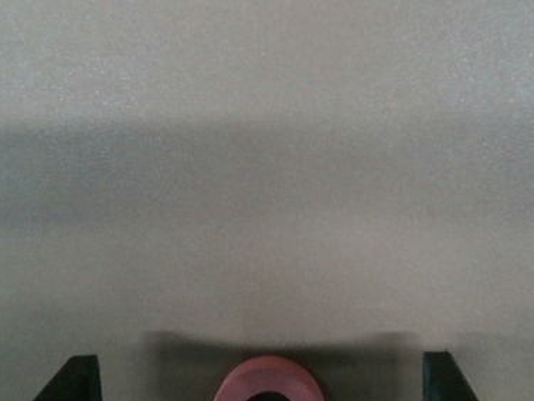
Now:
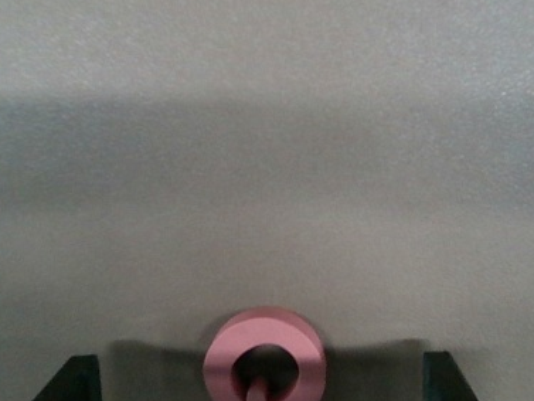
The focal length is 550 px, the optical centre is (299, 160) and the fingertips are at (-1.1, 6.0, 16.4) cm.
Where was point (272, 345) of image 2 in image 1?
[274, 393]
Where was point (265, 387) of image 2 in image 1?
out of view
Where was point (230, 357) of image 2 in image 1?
out of view
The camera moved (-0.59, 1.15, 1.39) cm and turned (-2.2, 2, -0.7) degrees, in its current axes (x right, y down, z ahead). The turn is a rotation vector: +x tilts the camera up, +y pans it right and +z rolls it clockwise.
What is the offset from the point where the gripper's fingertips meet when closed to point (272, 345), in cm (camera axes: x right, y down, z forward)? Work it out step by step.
Same point in image 1: (274, 393)
Lens distortion: small
Without the rotation = (274, 393) rotated by (2.2, -2, 0.7) degrees = (253, 369)
Shift in y = 369 - 345 = 24 px
Pixels from centre = 369 - 160 = 209 px
Depth = (focal length * move down - pixels from centre * move ahead) / shift = (550 * 1.15 - 209 * 1.39) / 24 = (632.5 - 290.51) / 24 = 341.99 / 24 = 14.2 cm
Right of the camera = (x - centre x) * depth / focal length = (272 - 299) * 14.2 / 550 = -0.7 cm
Down from the camera = (y - centre y) * depth / focal length = (345 - 160) * 14.2 / 550 = 4.8 cm
Offset = (right, down, depth) - fingertips = (-0.7, 4.8, 14.2) - (-1.1, 6.0, 16.4) = (0.4, -1.2, -2.2) cm
Between the fingers? maybe
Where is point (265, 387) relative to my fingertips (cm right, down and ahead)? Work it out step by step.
Same point in image 1: out of view, so can't triangulate
Depth by eye ≈ 14.9 cm
Right of the camera = (x - centre x) * depth / focal length = (265 - 299) * 14.9 / 550 = -0.9 cm
Down from the camera = (y - centre y) * depth / focal length = (387 - 160) * 14.9 / 550 = 6.1 cm
Offset = (right, down, depth) - fingertips = (-0.9, 6.1, 14.9) - (-1.1, 6.0, 16.4) = (0.2, 0.1, -1.5) cm
Between the fingers? yes
